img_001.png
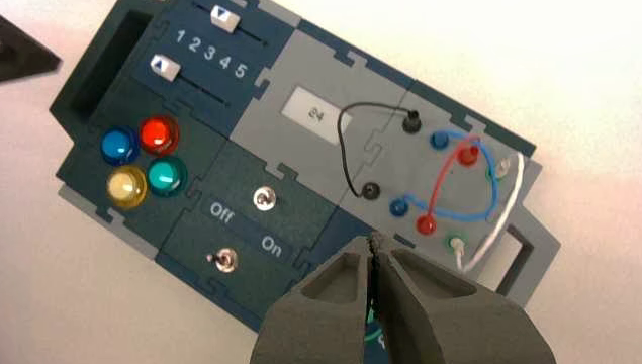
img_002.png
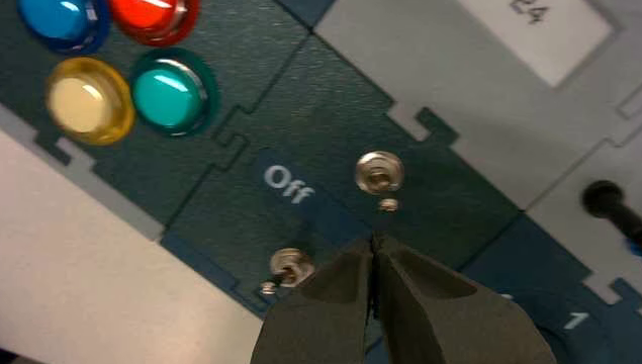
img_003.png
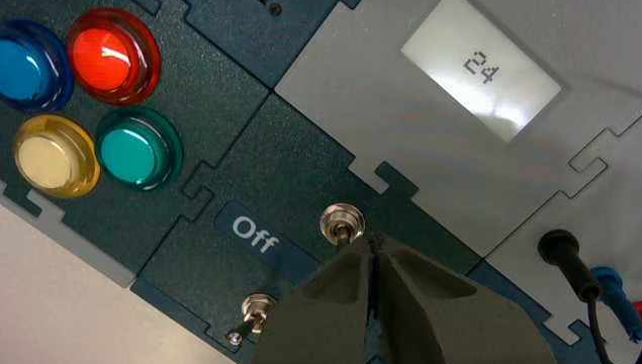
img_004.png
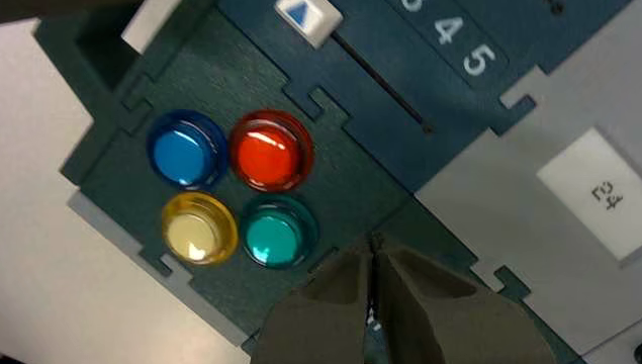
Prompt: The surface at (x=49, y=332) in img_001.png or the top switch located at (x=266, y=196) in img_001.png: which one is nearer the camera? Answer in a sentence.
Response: Checking the surface at (x=49, y=332) in img_001.png against the top switch located at (x=266, y=196) in img_001.png, the one with less depth is the top switch located at (x=266, y=196) in img_001.png.

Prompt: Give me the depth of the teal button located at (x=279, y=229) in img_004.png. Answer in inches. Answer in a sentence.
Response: The image puts the teal button located at (x=279, y=229) in img_004.png at a depth of 7.0 inches.

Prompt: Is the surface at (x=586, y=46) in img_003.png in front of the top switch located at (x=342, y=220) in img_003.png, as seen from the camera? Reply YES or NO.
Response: YES

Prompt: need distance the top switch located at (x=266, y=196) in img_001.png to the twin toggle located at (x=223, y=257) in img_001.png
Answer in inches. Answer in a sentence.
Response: The 3D distance between the top switch located at (x=266, y=196) in img_001.png and the twin toggle located at (x=223, y=257) in img_001.png comes to 2.1 inches.

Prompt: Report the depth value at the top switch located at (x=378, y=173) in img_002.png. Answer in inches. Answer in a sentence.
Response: The distance between the lens and the top switch located at (x=378, y=173) in img_002.png is 6.2 inches.

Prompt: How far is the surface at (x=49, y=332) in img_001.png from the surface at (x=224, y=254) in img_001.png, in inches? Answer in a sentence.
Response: From the surface at (x=49, y=332) in img_001.png to the surface at (x=224, y=254) in img_001.png it is 10.0 inches.

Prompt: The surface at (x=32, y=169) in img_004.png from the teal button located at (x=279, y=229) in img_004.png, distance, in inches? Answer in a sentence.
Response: The actual distance between the surface at (x=32, y=169) in img_004.png and the teal button located at (x=279, y=229) in img_004.png is close to 8.5 inches.

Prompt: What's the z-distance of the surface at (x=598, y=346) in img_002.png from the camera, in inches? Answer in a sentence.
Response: The estimated depth of the surface at (x=598, y=346) in img_002.png from the camera is 6.6 inches.

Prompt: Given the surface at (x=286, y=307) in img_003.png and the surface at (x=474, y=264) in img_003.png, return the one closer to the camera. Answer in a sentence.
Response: Weighing the surface at (x=286, y=307) in img_003.png against the surface at (x=474, y=264) in img_003.png for camera distance, the nearer is the surface at (x=286, y=307) in img_003.png.

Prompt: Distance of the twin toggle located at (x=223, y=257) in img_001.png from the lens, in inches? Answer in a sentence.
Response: The distance from the camera to the twin toggle located at (x=223, y=257) in img_001.png is 12.8 inches.

